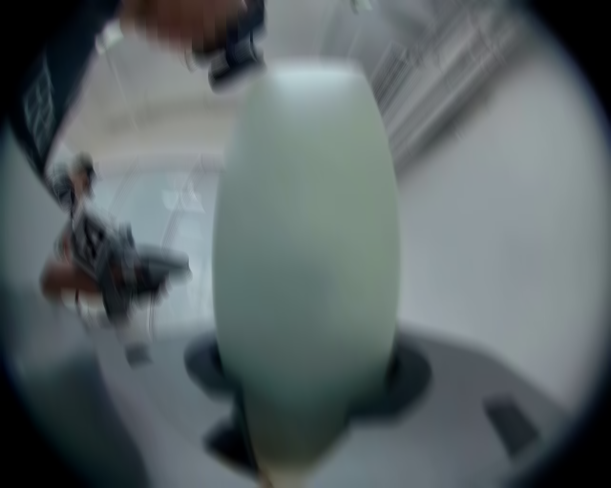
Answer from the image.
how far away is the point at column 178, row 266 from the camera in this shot Approximately 0.19 m.
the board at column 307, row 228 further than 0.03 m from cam Yep.
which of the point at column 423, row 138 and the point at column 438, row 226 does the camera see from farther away The point at column 423, row 138.
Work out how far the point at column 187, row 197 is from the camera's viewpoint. Approximately 1.18 m.
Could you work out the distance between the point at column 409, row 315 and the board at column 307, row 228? Approximately 1.90 m.
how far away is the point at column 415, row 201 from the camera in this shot Approximately 1.59 m.
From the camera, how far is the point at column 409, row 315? Approximately 1.30 m.
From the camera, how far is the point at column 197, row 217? Approximately 1.16 m.
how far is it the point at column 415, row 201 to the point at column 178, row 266 Approximately 2.23 m.
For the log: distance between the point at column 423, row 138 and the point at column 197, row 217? Approximately 2.97 m.
